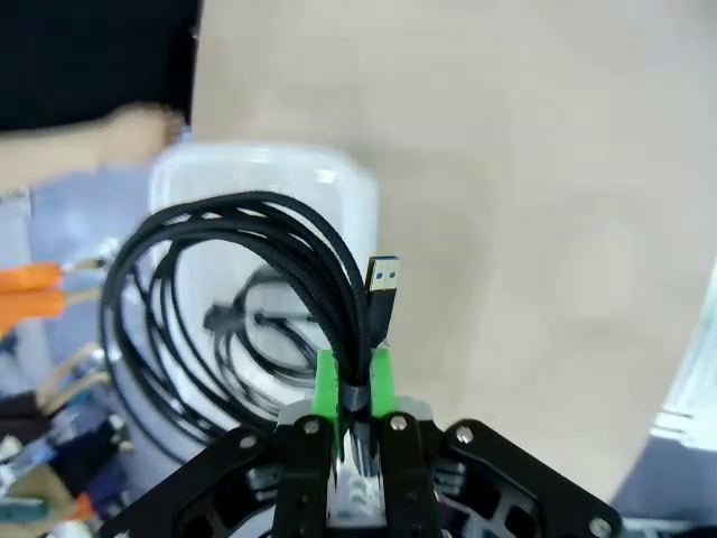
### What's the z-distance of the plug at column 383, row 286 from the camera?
14.4 centimeters

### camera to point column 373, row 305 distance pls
14.4 centimeters

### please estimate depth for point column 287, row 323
38.0 centimeters

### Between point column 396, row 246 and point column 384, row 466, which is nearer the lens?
point column 384, row 466

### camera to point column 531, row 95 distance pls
31.2 centimeters

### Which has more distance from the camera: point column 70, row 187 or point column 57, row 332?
point column 57, row 332

